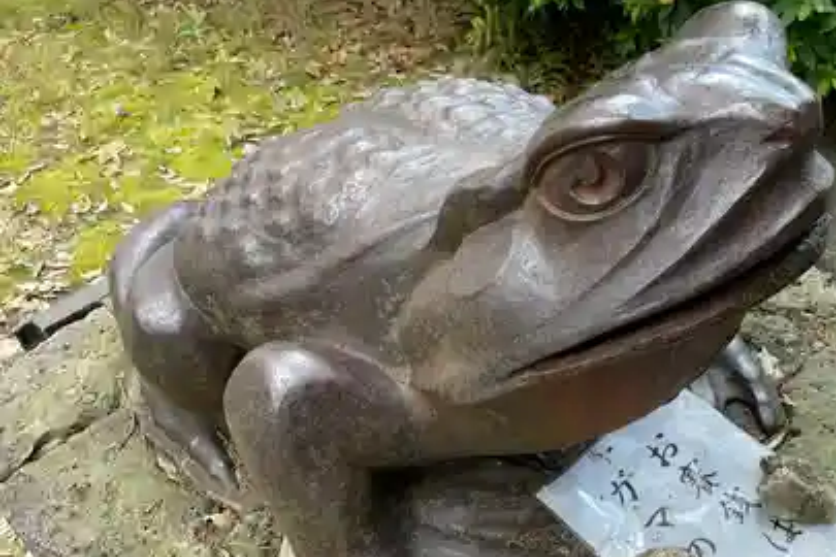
nearer to lens (the frog statue at (469, 312) / the white paper sheet) - The frog statue.
point (636, 310) vs point (349, 147) nearer - Point (636, 310).
point (760, 403) distance from lens - 1.39 metres.
